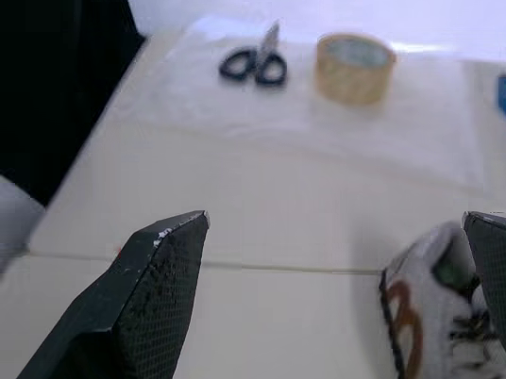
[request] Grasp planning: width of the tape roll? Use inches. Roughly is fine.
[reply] 3
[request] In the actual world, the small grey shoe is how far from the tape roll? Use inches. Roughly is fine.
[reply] 12
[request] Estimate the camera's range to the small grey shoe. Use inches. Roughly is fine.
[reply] 8
